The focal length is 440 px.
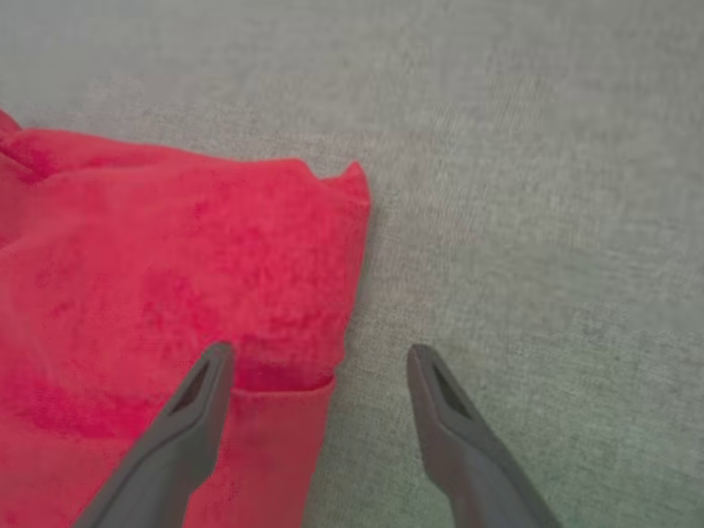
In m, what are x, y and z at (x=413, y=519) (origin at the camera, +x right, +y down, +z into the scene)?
(0.017, 0.070, 0.119)

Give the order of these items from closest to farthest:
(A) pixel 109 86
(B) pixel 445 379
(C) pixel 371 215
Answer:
(B) pixel 445 379 → (C) pixel 371 215 → (A) pixel 109 86

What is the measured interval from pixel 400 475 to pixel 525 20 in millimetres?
170

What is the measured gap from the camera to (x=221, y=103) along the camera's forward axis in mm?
193

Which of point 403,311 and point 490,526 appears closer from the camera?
point 490,526

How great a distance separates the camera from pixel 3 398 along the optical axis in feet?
0.417

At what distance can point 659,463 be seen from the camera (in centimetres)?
11.5

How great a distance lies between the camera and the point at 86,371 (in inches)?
4.68

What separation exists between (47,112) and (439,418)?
0.251 meters

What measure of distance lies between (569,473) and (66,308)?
0.148 meters

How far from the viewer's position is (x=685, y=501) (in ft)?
0.363

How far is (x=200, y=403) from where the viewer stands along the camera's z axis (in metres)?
0.083

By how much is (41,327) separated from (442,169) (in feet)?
0.453

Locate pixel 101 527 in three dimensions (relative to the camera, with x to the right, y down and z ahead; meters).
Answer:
(-0.035, 0.037, 0.057)

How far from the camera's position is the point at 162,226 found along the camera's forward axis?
0.126m

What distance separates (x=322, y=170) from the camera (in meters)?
0.167

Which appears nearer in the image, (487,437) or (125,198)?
(487,437)

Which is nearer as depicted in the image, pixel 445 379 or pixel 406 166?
pixel 445 379

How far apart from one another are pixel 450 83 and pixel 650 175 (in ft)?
0.242

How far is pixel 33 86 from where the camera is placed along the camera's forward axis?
0.237 metres

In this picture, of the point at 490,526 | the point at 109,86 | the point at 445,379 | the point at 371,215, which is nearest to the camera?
the point at 490,526

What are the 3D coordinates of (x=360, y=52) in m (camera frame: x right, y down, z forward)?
(0.003, -0.088, 0.187)

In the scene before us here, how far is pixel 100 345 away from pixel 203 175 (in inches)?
2.28
